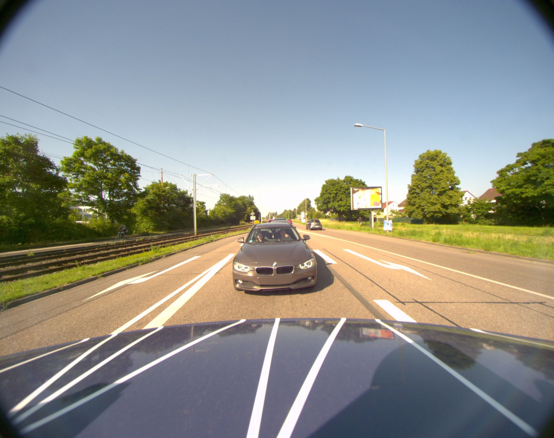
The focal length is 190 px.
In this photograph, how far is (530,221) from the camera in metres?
30.4

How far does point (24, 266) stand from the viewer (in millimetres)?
8948

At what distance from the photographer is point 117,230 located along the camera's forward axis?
79.5 ft

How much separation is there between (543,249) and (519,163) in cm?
3195

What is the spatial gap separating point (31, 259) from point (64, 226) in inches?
463

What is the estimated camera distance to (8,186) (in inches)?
561

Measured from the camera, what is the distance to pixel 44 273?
7885mm

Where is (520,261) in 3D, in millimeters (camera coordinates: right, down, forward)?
(8898, 1482, 7140)

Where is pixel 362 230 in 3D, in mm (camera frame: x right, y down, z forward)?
(9180, 1030, 21154)

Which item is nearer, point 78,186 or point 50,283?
point 50,283

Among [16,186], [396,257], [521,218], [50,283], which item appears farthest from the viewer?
[521,218]

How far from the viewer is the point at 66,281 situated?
5.79 m

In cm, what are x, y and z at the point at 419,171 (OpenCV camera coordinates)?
(2915, -1023, 4010)

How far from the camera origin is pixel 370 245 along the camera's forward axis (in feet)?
39.3

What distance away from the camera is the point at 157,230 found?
31.5 m

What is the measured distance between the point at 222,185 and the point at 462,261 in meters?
21.0

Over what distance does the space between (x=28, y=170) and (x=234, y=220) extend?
58895 mm

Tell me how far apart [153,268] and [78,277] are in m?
2.02

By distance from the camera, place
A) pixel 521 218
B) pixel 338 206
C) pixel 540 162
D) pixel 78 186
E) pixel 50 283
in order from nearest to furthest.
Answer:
1. pixel 50 283
2. pixel 78 186
3. pixel 540 162
4. pixel 521 218
5. pixel 338 206

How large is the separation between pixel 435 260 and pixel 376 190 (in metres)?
18.3

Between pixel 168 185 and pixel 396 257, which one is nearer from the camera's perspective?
pixel 396 257

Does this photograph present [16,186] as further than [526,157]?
No

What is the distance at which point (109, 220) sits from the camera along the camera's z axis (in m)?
26.1
